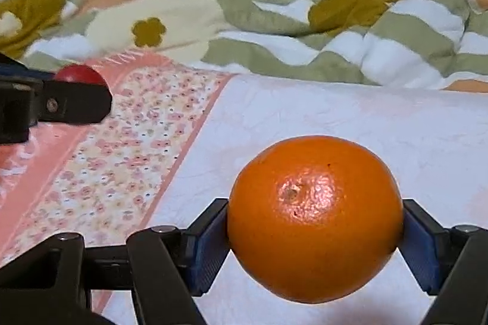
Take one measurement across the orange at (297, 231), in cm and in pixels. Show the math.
Real size ≈ 4.9 cm
Opposite edges: (252, 277), (375, 155)
Apparent size = √((375 − 252)² + (277 − 155)²) = 173 px
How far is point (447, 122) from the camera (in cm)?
34.7
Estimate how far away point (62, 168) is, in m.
0.341
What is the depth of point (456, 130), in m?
0.339
